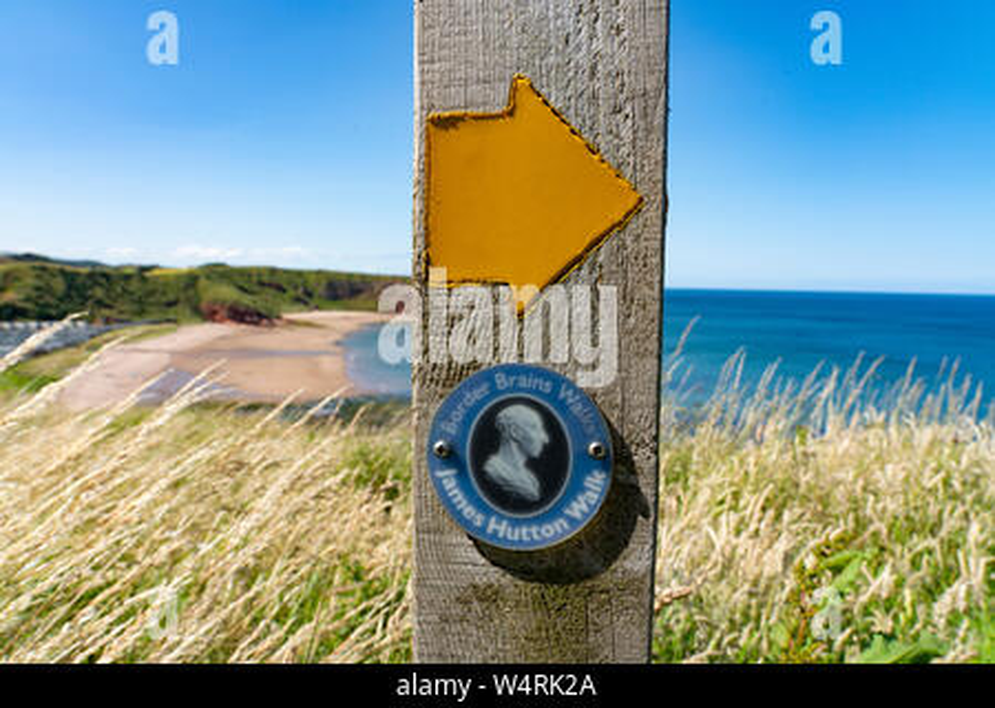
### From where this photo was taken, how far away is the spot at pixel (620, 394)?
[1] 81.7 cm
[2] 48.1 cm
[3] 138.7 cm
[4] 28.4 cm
4

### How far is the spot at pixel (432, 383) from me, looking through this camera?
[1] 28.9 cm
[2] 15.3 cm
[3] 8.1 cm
1

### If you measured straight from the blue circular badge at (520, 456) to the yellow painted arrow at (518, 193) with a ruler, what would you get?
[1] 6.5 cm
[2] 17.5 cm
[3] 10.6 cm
3

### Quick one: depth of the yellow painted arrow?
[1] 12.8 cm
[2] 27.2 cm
2

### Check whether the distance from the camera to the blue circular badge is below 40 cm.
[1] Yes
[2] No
1

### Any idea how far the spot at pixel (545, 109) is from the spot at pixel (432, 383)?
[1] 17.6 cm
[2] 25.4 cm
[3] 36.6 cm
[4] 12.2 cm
4

